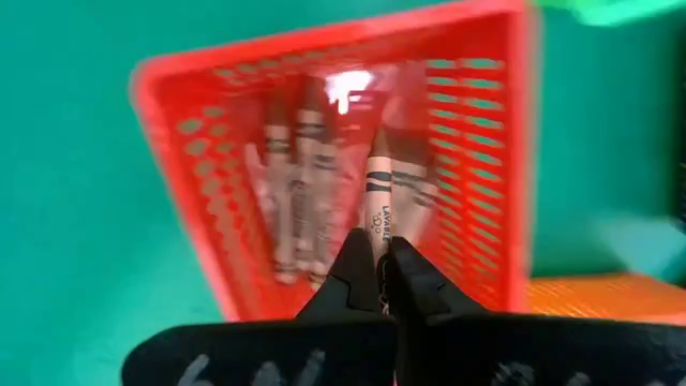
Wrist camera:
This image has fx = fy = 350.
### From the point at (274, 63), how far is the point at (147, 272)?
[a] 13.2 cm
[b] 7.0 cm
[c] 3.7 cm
a

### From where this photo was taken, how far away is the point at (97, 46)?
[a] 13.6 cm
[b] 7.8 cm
a

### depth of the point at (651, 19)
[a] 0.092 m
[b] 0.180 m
b

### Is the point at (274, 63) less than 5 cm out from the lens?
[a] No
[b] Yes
a

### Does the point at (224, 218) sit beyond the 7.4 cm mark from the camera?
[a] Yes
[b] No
a

